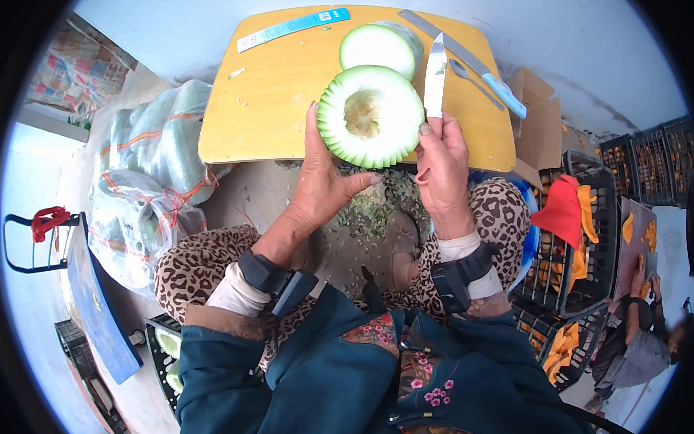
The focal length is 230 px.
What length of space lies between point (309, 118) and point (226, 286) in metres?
0.22

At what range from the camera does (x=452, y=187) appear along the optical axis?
0.749ft

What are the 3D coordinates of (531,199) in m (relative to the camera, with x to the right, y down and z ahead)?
(0.533, -0.057, 0.510)

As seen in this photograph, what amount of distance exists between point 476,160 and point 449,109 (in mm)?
103

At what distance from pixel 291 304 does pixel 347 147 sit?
7.87 inches

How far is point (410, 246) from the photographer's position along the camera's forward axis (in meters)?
0.58

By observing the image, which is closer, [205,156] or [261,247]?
[261,247]

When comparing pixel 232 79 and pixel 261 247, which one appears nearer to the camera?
pixel 261 247

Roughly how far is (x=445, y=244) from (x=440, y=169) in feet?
0.32

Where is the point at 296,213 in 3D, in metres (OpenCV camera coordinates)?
(-0.057, -0.004, 0.260)

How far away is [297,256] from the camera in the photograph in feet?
1.78

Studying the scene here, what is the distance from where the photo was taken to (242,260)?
0.25 m

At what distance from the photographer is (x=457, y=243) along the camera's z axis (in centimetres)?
25.0

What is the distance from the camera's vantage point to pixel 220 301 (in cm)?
22.1

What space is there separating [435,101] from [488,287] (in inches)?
9.57

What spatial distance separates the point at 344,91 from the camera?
230mm

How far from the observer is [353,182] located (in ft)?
0.91

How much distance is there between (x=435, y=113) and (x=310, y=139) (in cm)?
15.3

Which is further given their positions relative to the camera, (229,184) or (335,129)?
(229,184)

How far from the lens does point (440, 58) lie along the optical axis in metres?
0.22

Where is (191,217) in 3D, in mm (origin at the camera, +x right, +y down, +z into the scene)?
(-447, -1, 555)

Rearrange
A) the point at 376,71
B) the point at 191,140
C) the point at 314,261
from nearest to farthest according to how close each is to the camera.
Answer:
1. the point at 376,71
2. the point at 191,140
3. the point at 314,261

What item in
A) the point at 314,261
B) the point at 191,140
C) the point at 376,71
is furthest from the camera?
the point at 314,261
